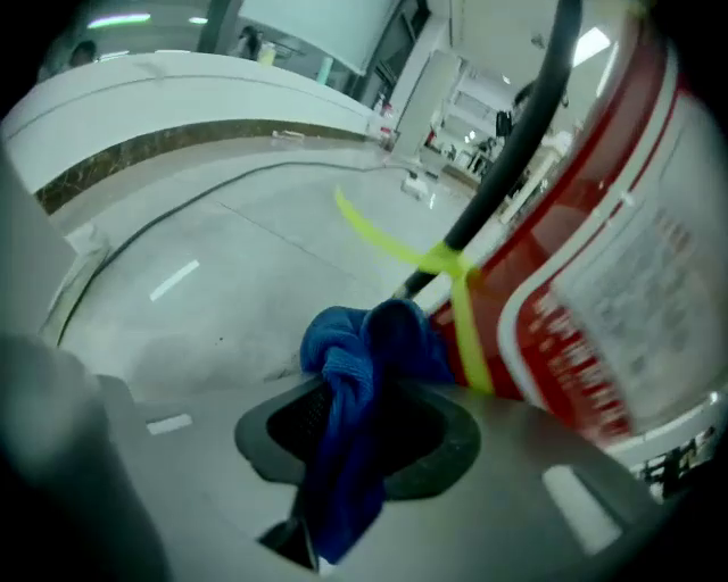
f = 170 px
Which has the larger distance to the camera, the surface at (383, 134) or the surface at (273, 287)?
The surface at (383, 134)
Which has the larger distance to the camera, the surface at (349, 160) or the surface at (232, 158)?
The surface at (349, 160)
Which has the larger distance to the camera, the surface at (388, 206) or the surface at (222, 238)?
The surface at (388, 206)
